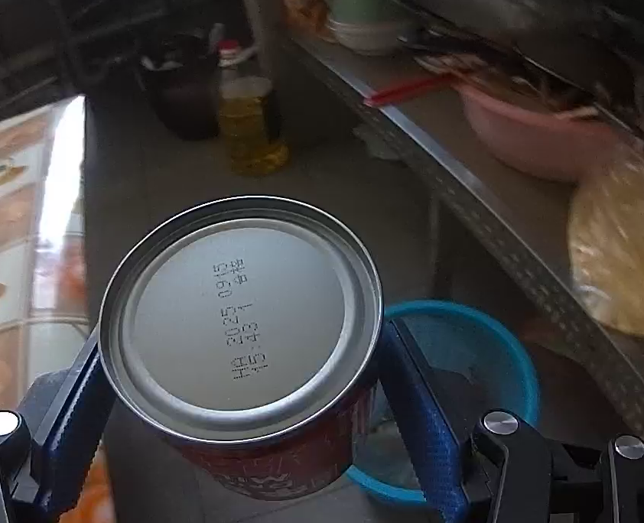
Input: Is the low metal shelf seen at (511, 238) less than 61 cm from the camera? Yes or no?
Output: Yes.
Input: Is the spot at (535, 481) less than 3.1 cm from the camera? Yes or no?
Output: No.
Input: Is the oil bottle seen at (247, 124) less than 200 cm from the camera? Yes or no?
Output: Yes.
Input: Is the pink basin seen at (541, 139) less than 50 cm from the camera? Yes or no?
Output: Yes.
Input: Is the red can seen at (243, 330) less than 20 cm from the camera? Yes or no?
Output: Yes.
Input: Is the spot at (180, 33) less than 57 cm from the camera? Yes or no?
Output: No.
